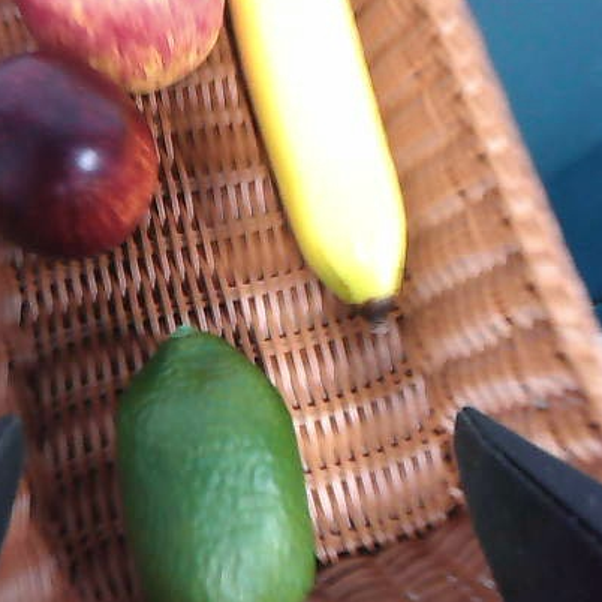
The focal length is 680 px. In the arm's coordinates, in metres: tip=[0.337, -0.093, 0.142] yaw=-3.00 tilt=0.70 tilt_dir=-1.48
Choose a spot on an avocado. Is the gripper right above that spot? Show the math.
Avocado: pixel (211, 485)
Spot straight below the gripper: (236, 455)
Offset right in the picture ≈ -0.006 m
Offset up in the picture ≈ -0.008 m
Picture right, in the arm's axes = (cos(yaw), sin(yaw)) = (cos(-3.00), sin(-3.00)) = (-0.990, -0.141)
Picture up, in the arm's axes = (-sin(yaw), cos(yaw)) = (0.141, -0.990)
Move = offset right × picture right + offset up × picture up = -0.006 × (-0.990, -0.141) + (-0.008) × (0.141, -0.990) = (0.005, 0.009) m
Goal = tip + move = (0.337, -0.093) + (0.005, 0.009) = (0.342, -0.084) m
Distance to move = √(0.005² + 0.009²) = 0.010 m
Lined up (within 0.02 m)? 0.010 < 0.02, so yes
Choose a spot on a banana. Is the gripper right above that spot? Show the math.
Banana: pixel (319, 101)
Spot straight below the gripper: (236, 455)
Offset right in the picture ≈ 0.027 m
Offset up in the picture ≈ 0.111 m
Picture right, in the arm's axes = (cos(yaw), sin(yaw)) = (cos(-3.00), sin(-3.00)) = (-0.990, -0.141)
Picture up, in the arm's axes = (-sin(yaw), cos(yaw)) = (0.141, -0.990)
Move = offset right × picture right + offset up × picture up = 0.027 × (-0.990, -0.141) + 0.111 × (0.141, -0.990) = (-0.011, -0.114) m
Goal = tip + move = (0.337, -0.093) + (-0.011, -0.114) = (0.326, -0.207) m
Distance to move = √((-0.011)² + (-0.114)²) = 0.115 m
Lined up (within 0.02 m)? 0.115 ≥ 0.02, so no
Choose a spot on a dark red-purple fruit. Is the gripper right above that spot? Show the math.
Dark red-purple fruit: pixel (51, 151)
Spot straight below the gripper: (236, 455)
Offset right in the picture ≈ -0.052 m
Offset up in the picture ≈ 0.080 m
Picture right, in the arm's axes = (cos(yaw), sin(yaw)) = (cos(-3.00), sin(-3.00)) = (-0.990, -0.141)
Picture up, in the arm's axes = (-sin(yaw), cos(yaw)) = (0.141, -0.990)
Move = offset right × picture right + offset up × picture up = -0.052 × (-0.990, -0.141) + 0.080 × (0.141, -0.990) = (0.063, -0.072) m
Goal = tip + move = (0.337, -0.093) + (0.063, -0.072) = (0.400, -0.165) m
Distance to move = √(0.063² + (-0.072)²) = 0.096 m
Lined up (within 0.02 m)? 0.096 ≥ 0.02, so no
